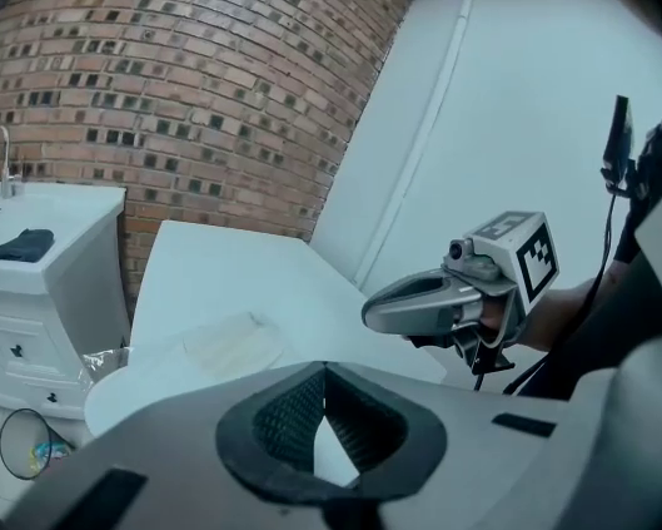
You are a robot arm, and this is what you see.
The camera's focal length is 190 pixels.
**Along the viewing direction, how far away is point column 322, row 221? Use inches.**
37.0 inches.

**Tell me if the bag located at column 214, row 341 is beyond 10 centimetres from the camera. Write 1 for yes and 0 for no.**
1

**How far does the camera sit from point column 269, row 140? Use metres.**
0.645 metres.

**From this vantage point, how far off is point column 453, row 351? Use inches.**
17.9 inches.

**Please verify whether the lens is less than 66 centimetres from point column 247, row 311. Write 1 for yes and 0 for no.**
1

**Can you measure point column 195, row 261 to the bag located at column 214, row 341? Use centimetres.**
25.7 centimetres.

